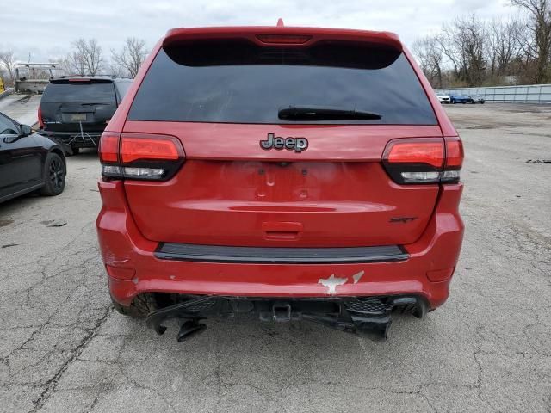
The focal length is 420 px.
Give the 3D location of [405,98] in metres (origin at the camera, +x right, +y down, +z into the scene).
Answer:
(0.69, -0.57, 2.22)

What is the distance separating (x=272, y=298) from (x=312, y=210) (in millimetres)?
484

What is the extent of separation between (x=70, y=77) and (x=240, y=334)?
898 cm

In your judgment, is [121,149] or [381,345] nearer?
[121,149]

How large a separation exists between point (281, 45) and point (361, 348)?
1952 mm

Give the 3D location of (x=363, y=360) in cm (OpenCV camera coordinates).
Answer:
(55, 97, 264)

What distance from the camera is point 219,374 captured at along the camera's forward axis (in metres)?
2.48

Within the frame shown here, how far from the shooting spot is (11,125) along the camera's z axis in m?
6.01

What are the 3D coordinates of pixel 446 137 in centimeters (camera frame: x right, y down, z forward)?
(87, -35, 214)

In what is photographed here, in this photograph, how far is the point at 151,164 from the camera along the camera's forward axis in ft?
6.84

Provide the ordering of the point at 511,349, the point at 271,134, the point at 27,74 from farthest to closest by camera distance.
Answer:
the point at 27,74 → the point at 511,349 → the point at 271,134

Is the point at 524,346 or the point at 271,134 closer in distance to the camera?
the point at 271,134

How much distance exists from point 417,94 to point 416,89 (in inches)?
1.4

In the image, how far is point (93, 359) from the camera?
8.52 feet

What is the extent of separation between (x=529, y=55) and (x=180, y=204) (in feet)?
222

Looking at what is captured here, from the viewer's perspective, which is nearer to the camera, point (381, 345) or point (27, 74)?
point (381, 345)

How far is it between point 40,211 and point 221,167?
4.93 m

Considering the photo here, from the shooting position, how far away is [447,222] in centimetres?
219

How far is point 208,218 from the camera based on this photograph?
2.11m

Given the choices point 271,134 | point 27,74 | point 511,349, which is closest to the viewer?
point 271,134

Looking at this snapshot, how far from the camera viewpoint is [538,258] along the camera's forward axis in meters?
4.21

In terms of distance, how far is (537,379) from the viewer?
8.00 feet

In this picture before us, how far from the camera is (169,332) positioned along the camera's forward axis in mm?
2891
